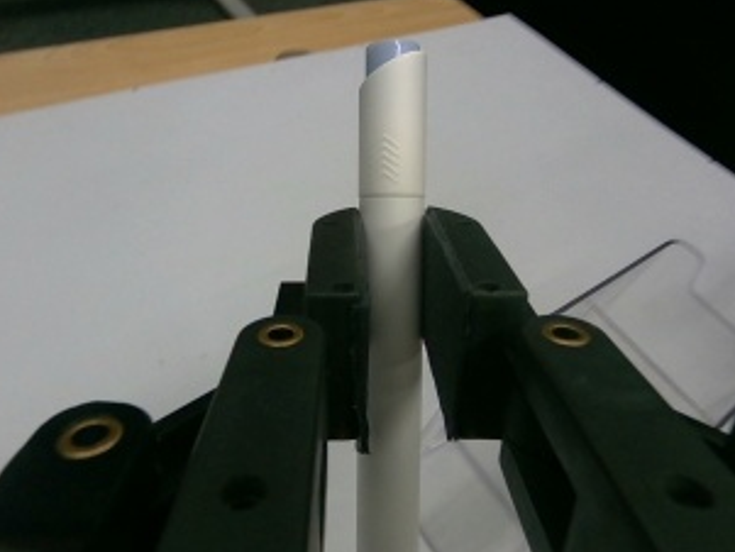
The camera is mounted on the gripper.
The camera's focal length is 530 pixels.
Q1. Is the spot at (645, 367) nearer to the camera than the white pen at (391, 230), or the other way round? Reply in plain English.
A1. Looking at the white pen at (391, 230) and the spot at (645, 367), the camera sits closer to the white pen at (391, 230).

Q2. Is the spot at (450, 247) nearer to the camera than the spot at (550, 438), or the other way round? Reply in plain English.
A2. Looking at the spot at (550, 438) and the spot at (450, 247), the camera sits closer to the spot at (550, 438).

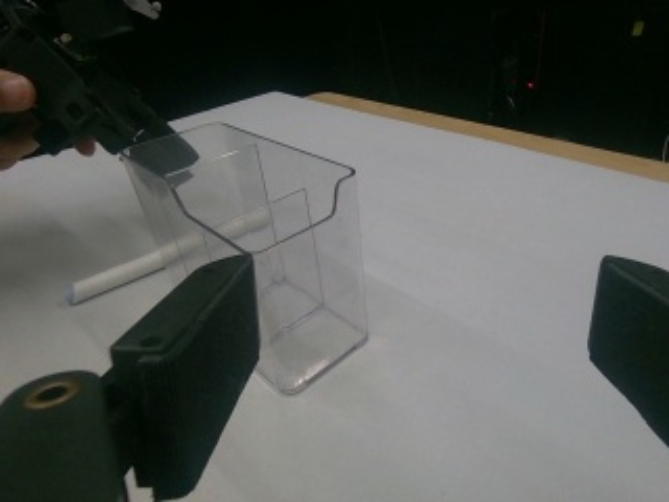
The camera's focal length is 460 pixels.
Q3. Is the spot at (375, 404) nearer to the camera than the box at (266, 252), or the other way round? Reply in plain English.
A3. Looking at the box at (266, 252) and the spot at (375, 404), the camera sits closer to the box at (266, 252).

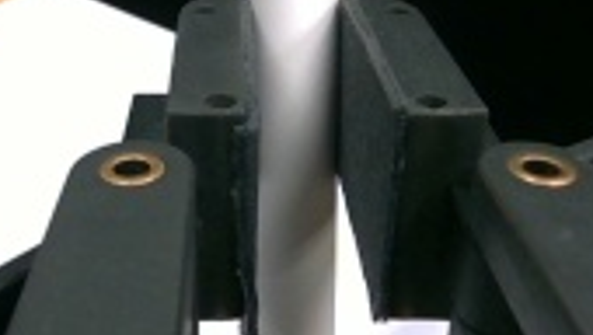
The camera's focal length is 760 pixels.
Q4. Is the spot at (26, 33) nearer to the camera than the spot at (179, 235), or the other way round? Reply in plain English.
A4. Looking at the spot at (179, 235) and the spot at (26, 33), the camera sits closer to the spot at (179, 235).

